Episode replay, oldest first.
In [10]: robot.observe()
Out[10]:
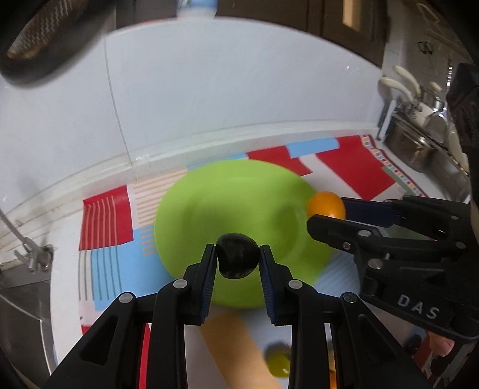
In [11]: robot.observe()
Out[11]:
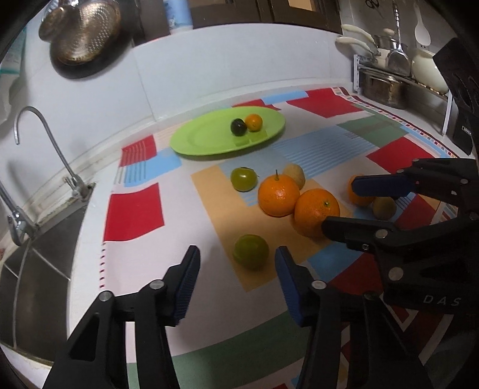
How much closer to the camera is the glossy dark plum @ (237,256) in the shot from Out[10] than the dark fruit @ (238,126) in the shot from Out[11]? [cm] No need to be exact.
19

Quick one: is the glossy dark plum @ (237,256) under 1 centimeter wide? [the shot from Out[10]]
nope

